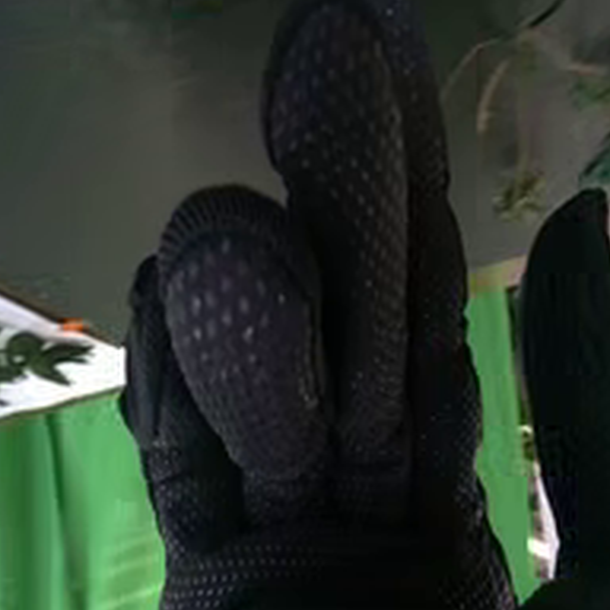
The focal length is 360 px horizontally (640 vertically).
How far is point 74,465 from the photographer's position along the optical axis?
4.142 ft

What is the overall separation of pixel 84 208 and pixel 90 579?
1374mm

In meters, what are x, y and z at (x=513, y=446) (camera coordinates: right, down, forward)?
(0.794, 0.304, 1.306)

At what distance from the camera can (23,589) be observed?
1.20 m

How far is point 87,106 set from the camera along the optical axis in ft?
0.38

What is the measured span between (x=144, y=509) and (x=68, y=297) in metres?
1.18

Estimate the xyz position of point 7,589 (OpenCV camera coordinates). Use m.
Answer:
(-0.941, 0.510, 1.182)

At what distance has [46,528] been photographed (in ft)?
4.05

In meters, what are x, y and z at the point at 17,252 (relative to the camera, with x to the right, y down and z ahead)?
(-0.126, -0.013, 0.165)

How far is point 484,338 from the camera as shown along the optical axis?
1.38 m

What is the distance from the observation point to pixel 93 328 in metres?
0.26

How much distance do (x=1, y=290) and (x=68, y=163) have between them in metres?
0.09

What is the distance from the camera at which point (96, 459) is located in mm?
1260

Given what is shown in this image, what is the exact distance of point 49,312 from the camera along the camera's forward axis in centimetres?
21.8

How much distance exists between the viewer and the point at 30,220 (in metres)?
0.15
